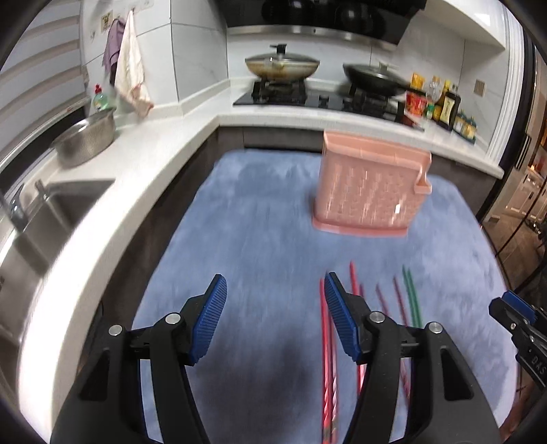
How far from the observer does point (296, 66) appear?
0.63 metres

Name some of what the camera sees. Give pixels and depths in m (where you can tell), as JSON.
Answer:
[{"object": "blue cloth", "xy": [260, 239], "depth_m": 0.329}, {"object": "steel colander", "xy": [85, 140]}, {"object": "L-shaped white counter", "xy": [144, 160], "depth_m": 0.399}, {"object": "sink", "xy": [44, 218]}, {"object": "pink slotted utensil holder", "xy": [369, 191], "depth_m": 0.274}]

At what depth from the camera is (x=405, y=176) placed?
243 millimetres

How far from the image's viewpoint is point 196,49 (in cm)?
57.3

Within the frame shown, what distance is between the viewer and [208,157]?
0.59m

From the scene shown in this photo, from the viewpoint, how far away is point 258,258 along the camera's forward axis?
1.003 feet

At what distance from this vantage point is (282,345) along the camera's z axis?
0.22 m

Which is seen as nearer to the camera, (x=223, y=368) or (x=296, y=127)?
(x=223, y=368)

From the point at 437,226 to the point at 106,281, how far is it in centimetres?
61.1

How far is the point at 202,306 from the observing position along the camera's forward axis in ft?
0.28

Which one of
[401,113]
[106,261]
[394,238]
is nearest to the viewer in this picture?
[106,261]

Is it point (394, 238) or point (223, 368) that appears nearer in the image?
point (223, 368)

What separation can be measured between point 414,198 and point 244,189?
1.026 ft

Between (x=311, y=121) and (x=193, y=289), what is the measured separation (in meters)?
0.57

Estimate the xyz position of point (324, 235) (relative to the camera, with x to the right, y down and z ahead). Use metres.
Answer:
(0.081, 0.022, 0.335)

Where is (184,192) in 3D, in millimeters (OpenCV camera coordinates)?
(-222, -72, 483)

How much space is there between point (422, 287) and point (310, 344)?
200mm

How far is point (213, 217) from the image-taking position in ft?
1.18
